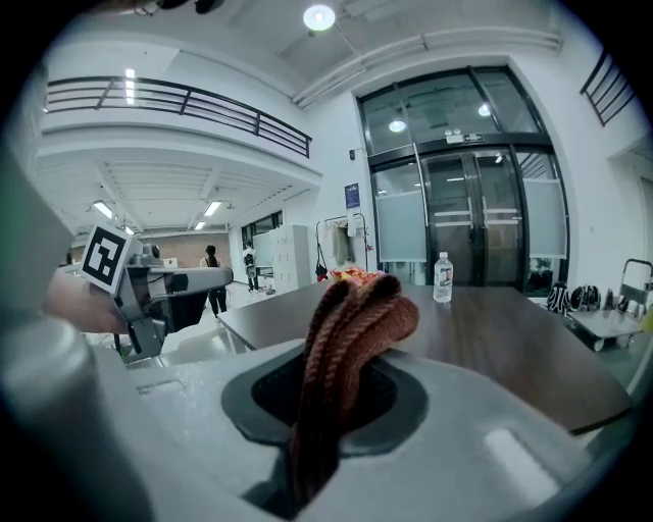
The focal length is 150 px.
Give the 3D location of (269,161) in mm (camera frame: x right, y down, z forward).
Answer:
(-979, -1729, 2211)

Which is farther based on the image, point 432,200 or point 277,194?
point 277,194

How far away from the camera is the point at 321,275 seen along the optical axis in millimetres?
3015

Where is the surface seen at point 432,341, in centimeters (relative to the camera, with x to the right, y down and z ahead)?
(25.9, 19.1, 32.0)

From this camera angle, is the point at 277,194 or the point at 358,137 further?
the point at 277,194

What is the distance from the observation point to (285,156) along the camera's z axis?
7.709 ft

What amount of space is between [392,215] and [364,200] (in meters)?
0.594

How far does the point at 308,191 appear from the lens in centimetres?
337.2

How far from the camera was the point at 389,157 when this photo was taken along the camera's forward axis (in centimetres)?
245.0

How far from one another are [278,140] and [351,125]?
1.529m

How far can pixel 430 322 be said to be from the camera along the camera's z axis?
40.9 centimetres

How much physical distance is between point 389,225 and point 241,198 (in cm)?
397.0

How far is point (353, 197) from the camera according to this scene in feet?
8.996

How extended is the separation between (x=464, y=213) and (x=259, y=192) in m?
4.535

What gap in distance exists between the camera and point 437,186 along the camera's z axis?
83.47 inches

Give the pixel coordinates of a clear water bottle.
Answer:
[443,277]

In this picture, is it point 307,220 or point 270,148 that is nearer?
point 270,148

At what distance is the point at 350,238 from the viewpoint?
2.816 meters
